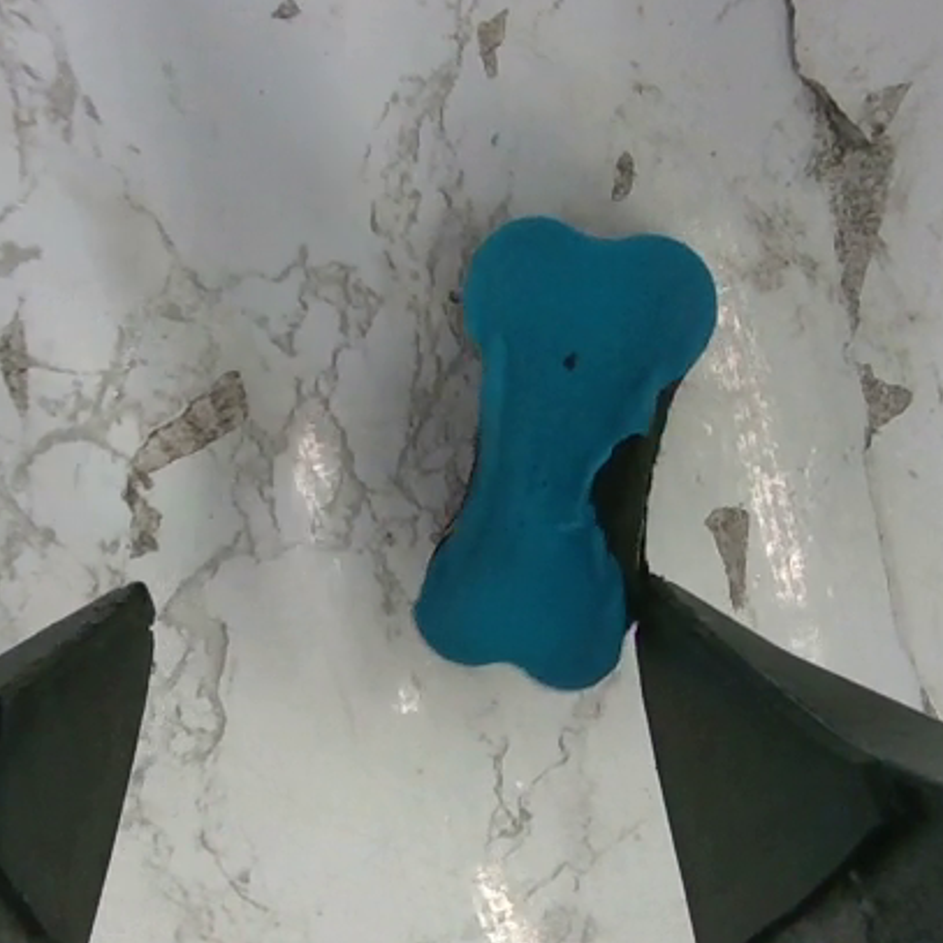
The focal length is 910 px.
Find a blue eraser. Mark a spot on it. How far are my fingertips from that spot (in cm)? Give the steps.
Where the fingertips would meet: at (392, 609), depth ≈ 14.9 cm
Blue eraser: at (582, 323), depth ≈ 13.6 cm
Ahead = object depth − fingertip depth = 13.6 − 14.9 = -1.3 cm
Right of the fingertips ≈ 2.9 cm
Down from the fingertips ≈ -4.4 cm
Distance = √(ahead² + right² + down²) = √((-1.3)² + 2.9² + (-4.4)²) = 5.4 cm
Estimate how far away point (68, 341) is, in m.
0.164
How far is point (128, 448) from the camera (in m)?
0.170
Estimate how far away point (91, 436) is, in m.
0.169
